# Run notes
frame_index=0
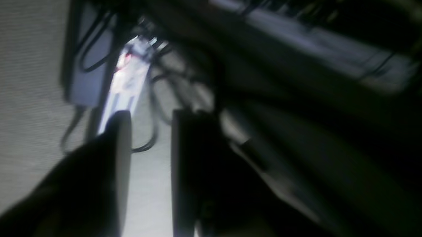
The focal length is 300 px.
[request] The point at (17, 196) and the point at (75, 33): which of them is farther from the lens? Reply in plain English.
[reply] That's the point at (17, 196).
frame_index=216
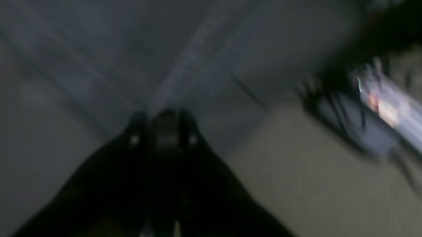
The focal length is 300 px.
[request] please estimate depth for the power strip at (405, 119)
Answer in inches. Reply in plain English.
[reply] Maybe 30.7 in.
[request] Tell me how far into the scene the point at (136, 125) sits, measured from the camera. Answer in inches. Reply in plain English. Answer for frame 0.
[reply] The point at (136, 125) sits about 26.5 in away.
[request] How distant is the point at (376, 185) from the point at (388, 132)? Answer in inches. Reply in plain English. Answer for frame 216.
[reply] Approximately 5.9 in.
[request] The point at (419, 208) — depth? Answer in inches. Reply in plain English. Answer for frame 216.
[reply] About 32.7 in.
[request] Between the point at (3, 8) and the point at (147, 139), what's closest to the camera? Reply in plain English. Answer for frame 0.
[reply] I'd say the point at (3, 8).
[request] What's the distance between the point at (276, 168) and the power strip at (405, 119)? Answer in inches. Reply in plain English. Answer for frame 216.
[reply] Straight line: 12.2 in.
